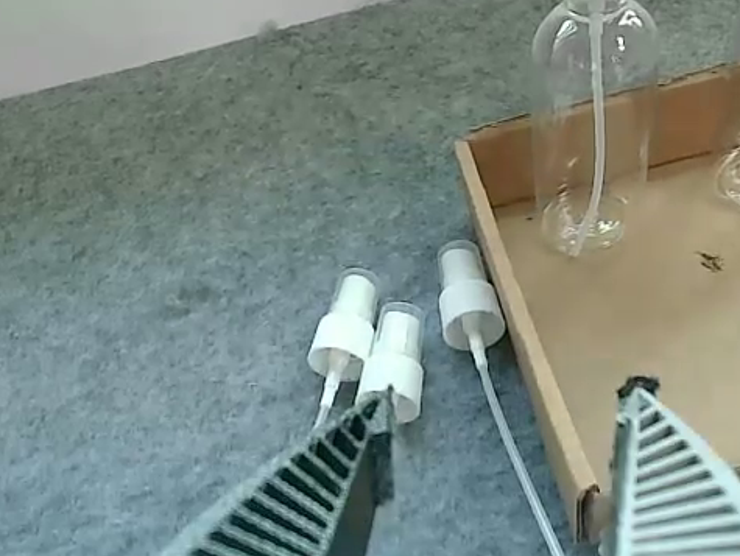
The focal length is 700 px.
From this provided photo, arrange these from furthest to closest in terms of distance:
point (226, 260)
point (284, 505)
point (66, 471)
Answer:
point (226, 260) → point (66, 471) → point (284, 505)

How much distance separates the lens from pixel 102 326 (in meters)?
0.32

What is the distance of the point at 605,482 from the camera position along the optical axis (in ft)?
0.72

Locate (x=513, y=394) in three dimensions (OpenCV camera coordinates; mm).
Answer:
(51, 42, 247)

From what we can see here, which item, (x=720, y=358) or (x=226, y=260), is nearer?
(x=720, y=358)

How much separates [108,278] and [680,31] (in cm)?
30.6

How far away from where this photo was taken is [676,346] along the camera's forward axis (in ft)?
0.80

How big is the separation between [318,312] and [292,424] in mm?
52

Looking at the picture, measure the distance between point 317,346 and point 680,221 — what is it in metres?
0.15

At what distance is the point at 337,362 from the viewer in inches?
10.10

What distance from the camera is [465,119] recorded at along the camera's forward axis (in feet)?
1.15

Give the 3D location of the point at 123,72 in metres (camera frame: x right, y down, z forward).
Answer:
(-0.150, -0.125, 0.447)

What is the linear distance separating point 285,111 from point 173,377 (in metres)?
0.17

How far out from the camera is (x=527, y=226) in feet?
0.96

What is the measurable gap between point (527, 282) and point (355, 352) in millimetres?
75

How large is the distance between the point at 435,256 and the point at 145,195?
16.0 centimetres

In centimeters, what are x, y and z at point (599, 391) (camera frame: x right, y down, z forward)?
(7.9, 3.9, 23.9)

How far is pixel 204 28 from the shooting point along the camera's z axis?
1.435 feet

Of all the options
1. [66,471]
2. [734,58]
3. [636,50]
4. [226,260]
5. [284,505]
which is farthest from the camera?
[226,260]

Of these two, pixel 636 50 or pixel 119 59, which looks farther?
pixel 119 59

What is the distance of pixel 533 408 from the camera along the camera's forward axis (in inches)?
9.47

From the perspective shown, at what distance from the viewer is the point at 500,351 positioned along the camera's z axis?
25.9 centimetres

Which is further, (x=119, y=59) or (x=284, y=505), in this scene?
(x=119, y=59)
